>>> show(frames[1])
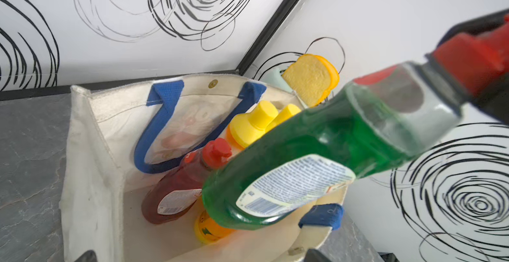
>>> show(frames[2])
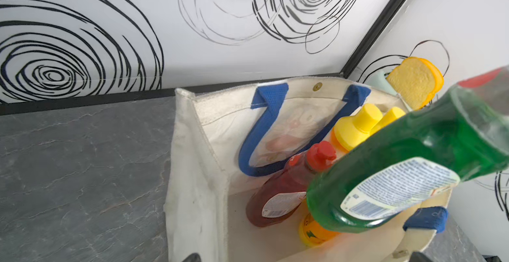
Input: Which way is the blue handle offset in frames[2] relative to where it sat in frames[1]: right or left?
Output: Right.
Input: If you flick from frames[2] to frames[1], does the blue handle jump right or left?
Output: Left.
